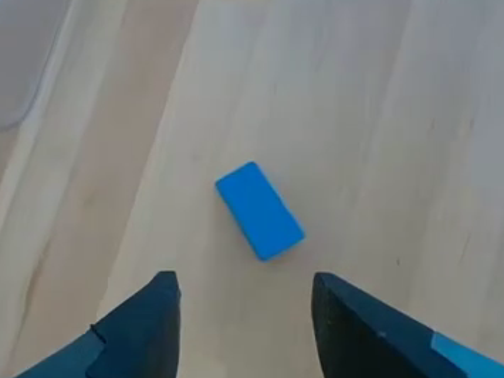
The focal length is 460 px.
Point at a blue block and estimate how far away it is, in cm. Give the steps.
Position in the image: (259, 213)
Endpoints: (232, 171), (286, 252)
Size in the image = √((286 − 232)² + (252 − 171)²) = 97 px
True size ≈ 6.6 cm
Distance = focal length × true size / size in the image = 460 × 6.6 / 97 = 31.3 cm
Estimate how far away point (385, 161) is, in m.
0.311
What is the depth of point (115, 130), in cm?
32.5
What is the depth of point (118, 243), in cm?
31.6
